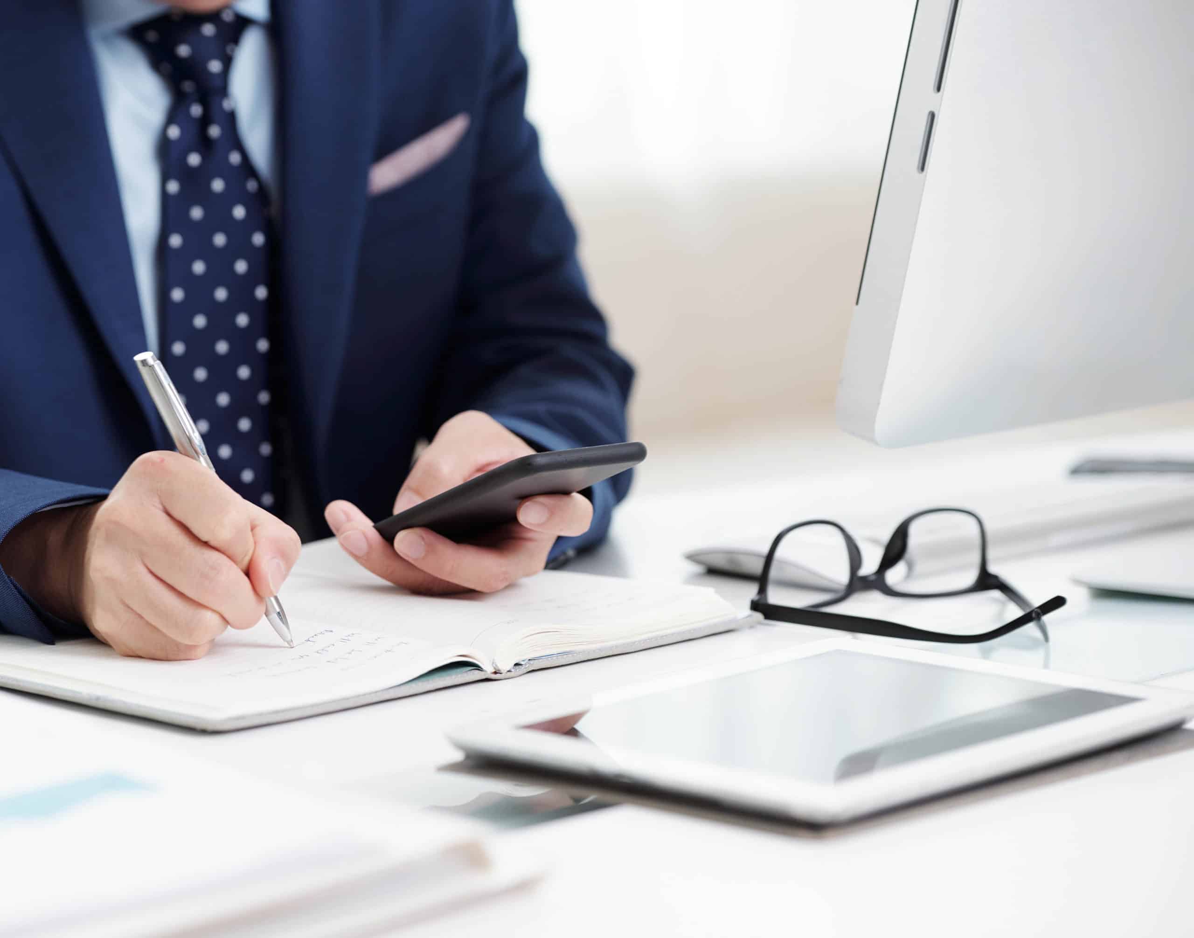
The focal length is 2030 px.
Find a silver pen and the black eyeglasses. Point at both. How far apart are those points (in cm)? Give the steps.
Silver pen: pixel (192, 450), depth ~ 91.3 cm
Black eyeglasses: pixel (903, 559), depth ~ 108.0 cm
Gap across the image ~ 34.9 cm
Depth gap = 108.0 - 91.3 = 16.7 cm
Straight-line distance = sqrt(gap across the image**2 + depth gap**2) = sqrt(34.9**2 + 16.7**2) = 38.7 cm
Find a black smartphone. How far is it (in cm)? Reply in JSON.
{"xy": [512, 488], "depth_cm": 94.0}
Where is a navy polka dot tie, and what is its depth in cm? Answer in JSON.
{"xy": [212, 248], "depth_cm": 124.0}
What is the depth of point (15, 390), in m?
1.180
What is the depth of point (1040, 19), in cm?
96.2
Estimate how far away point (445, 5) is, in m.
1.338
